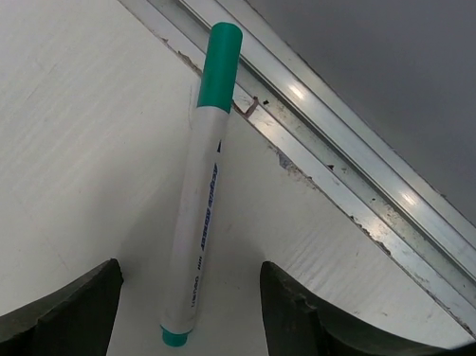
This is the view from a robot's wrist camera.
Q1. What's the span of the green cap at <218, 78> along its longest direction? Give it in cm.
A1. 3.0cm

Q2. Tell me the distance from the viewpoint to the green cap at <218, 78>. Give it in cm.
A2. 13.6cm

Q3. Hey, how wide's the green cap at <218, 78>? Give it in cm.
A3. 1.2cm

